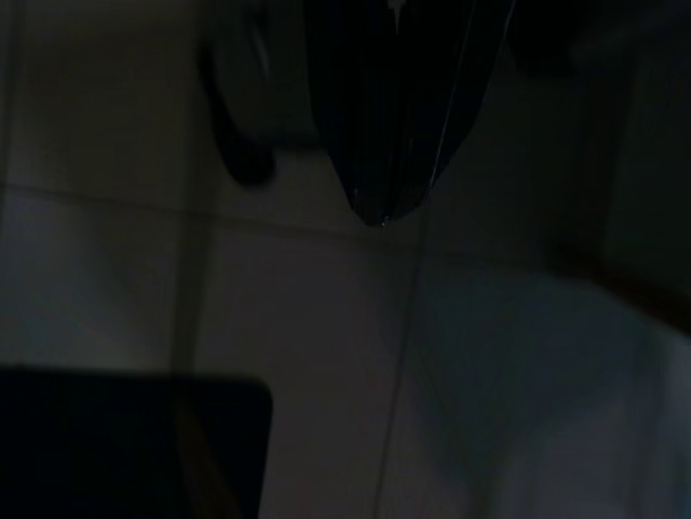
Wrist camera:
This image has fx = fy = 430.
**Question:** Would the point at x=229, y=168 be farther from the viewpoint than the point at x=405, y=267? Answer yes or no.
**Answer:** no

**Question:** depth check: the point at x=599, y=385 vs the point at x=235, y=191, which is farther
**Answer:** point at x=599, y=385

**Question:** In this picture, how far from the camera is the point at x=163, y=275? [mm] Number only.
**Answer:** 595

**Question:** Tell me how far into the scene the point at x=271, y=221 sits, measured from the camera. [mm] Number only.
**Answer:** 616

